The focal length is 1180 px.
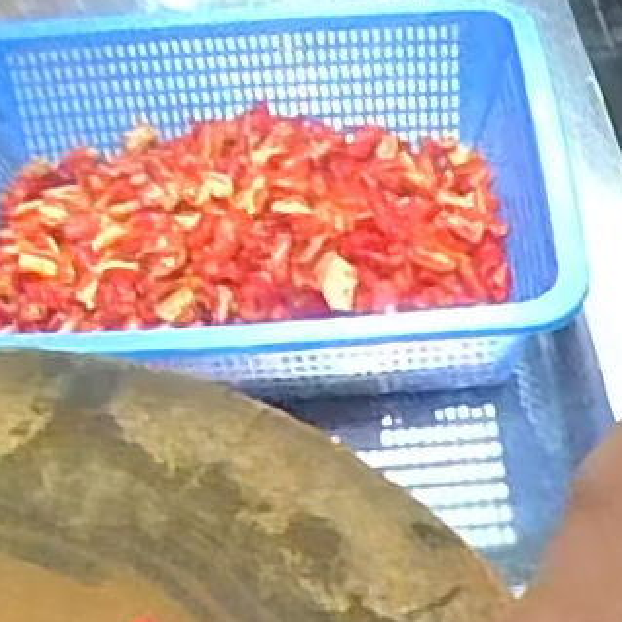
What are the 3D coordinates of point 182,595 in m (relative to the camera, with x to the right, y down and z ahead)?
(-0.042, 0.092, 0.384)

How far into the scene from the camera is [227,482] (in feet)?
1.339

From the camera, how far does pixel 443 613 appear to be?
0.368 meters

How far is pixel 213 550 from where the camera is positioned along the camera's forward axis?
393mm

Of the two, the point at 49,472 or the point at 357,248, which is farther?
the point at 357,248

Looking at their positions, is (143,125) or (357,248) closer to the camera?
(357,248)

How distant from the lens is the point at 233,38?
61.3 centimetres

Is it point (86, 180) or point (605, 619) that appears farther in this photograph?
point (86, 180)

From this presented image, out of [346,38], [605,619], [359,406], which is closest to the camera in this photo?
[605,619]

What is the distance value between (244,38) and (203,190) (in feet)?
0.314

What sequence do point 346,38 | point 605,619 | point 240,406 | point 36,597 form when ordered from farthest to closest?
1. point 346,38
2. point 240,406
3. point 36,597
4. point 605,619

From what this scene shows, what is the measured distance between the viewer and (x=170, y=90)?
0.627m

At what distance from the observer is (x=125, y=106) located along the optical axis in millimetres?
630

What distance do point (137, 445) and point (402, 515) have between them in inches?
3.85

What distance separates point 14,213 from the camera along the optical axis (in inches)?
23.95

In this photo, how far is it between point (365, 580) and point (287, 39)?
1.073ft

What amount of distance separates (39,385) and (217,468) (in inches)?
3.12

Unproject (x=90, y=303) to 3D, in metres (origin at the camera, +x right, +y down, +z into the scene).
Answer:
(-0.102, -0.004, 0.549)

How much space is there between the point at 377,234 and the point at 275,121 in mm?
114

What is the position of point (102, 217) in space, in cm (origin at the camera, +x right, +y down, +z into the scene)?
(-10.2, -4.6, 58.3)

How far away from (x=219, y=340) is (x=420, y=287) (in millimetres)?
114

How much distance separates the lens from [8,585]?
1.280 ft

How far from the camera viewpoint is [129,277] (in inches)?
21.26
